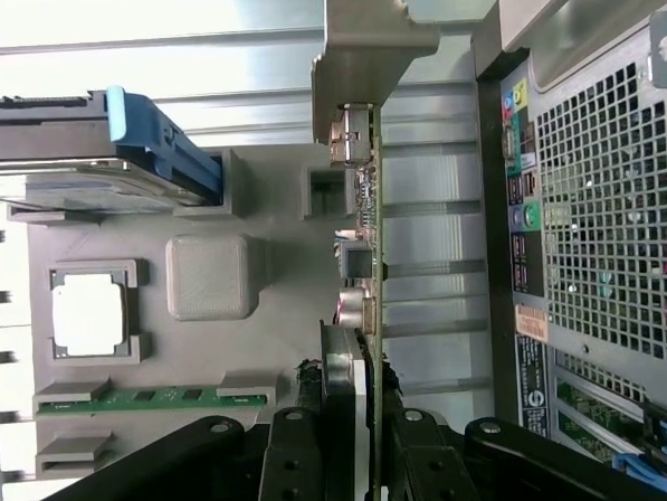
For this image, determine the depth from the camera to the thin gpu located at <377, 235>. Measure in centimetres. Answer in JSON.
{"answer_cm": 12.1}
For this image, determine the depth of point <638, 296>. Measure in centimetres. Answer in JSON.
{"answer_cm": 17.1}
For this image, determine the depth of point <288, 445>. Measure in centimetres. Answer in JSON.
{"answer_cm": 9.1}
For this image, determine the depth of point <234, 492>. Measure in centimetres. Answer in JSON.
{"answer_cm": 9.6}
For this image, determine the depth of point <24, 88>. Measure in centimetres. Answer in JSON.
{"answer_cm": 28.5}
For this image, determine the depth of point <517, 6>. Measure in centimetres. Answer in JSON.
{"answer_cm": 21.9}
